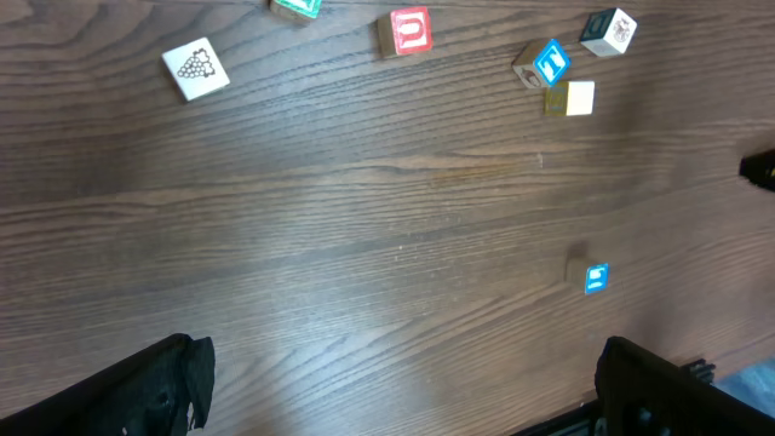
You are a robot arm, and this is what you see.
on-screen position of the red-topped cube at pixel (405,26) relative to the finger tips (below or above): above
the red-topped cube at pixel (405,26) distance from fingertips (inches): 10.3
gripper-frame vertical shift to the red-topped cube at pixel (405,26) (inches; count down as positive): -2.9
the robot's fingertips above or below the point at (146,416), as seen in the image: above
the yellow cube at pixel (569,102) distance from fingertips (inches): 13.5
